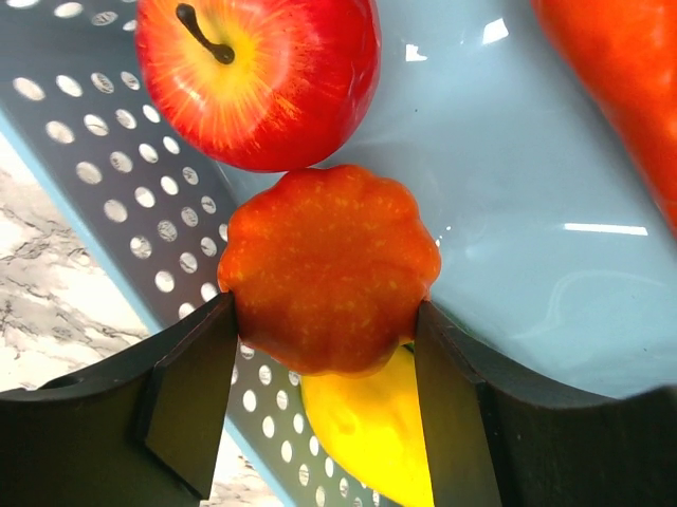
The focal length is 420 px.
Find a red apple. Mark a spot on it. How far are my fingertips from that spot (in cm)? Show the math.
Where the fingertips would meet: pixel (323, 310), depth: about 14.9 cm
Red apple: pixel (264, 83), depth: about 11.4 cm
Ahead = object depth - fingertip depth = 11.4 - 14.9 = -3.5 cm
Right of the fingertips: about -1.5 cm
Down from the fingertips: about -6.7 cm
Straight-line distance = sqrt(ahead^2 + right^2 + down^2) = sqrt((-3.5)^2 + (-1.5)^2 + (-6.7)^2) = 7.7 cm
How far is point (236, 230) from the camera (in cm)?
14.4
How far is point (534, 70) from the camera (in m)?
0.160
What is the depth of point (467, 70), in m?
0.165
